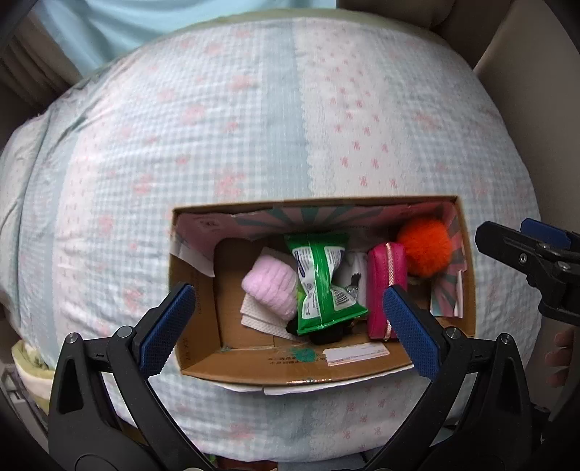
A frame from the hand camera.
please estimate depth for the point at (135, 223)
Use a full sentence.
The distance between the lens and the point at (135, 223) is 12.1in.
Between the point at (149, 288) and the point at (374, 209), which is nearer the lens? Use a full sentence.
Looking at the point at (374, 209) and the point at (149, 288), what sits nearer the lens is the point at (374, 209).
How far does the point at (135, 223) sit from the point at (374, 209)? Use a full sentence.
Going straight from the point at (374, 209) to the point at (135, 223) covers 14.0in.
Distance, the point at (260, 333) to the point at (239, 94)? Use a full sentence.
In the real scene, the point at (260, 333) and the point at (239, 94) are separated by 15.5in, point to point.
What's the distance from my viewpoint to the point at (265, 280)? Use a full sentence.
The distance from the camera to the point at (265, 280) is 9.1in.
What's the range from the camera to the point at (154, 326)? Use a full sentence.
The distance between the lens and the point at (154, 326) is 2.9in.
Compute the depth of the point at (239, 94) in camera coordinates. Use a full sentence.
From the look of it, the point at (239, 94) is 14.0in from the camera.
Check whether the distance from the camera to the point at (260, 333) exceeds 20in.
No
